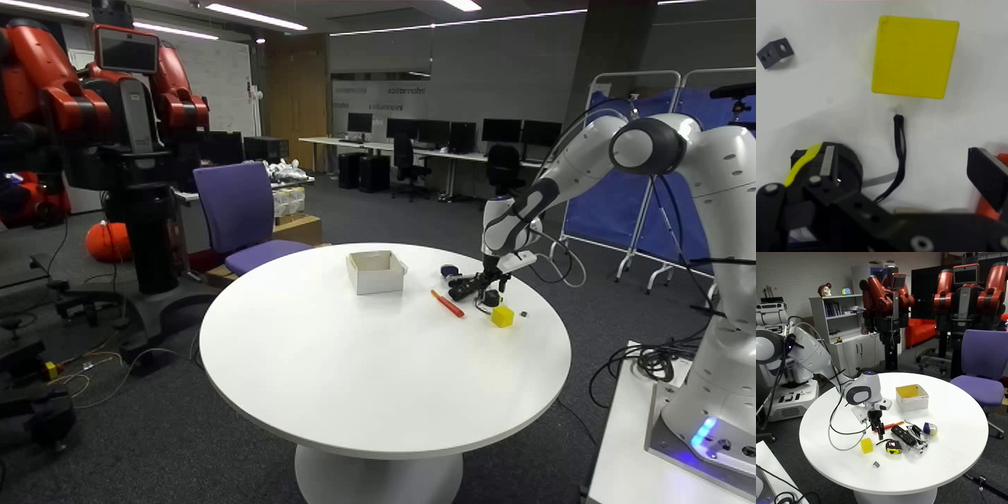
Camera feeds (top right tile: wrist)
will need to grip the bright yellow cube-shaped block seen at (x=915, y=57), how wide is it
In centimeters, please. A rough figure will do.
5 centimeters or so.
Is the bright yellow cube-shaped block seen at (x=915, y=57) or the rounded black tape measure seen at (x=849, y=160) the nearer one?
The bright yellow cube-shaped block is closer.
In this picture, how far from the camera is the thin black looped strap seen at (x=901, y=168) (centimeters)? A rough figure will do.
Around 23 centimeters.
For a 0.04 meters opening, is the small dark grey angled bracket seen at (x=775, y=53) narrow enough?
Yes.
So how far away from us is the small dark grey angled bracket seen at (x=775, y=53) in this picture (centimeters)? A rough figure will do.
Maybe 20 centimeters.
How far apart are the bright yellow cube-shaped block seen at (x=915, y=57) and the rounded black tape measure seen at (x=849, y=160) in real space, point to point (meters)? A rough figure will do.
Straight line: 0.11 meters.
